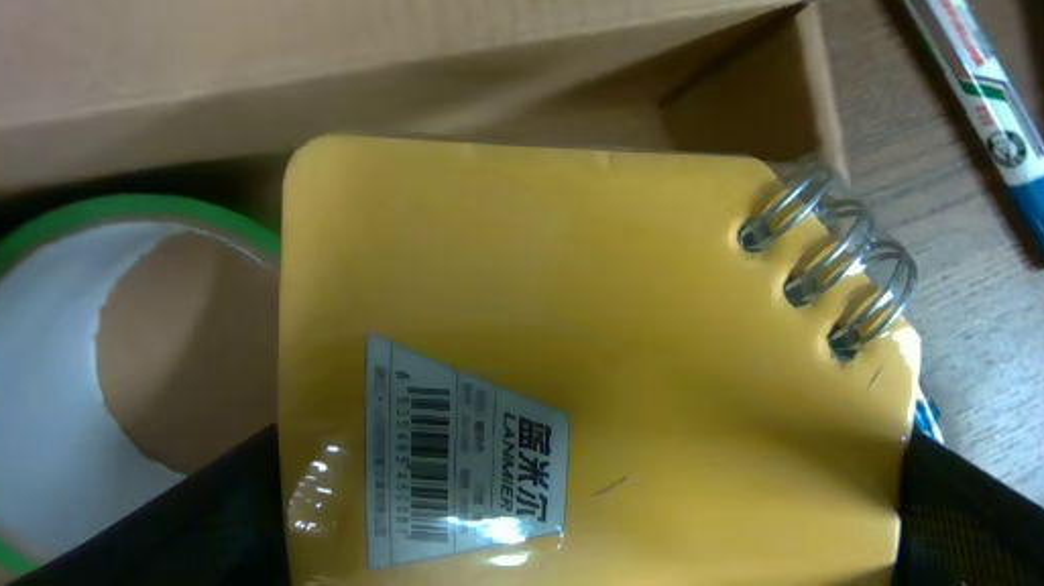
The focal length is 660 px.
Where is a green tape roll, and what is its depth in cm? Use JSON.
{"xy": [23, 269], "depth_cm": 14.7}
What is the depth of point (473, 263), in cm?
7.9
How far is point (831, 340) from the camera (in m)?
0.079
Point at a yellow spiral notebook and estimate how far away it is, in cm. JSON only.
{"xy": [591, 361], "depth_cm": 7.9}
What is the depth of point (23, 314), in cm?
15.5
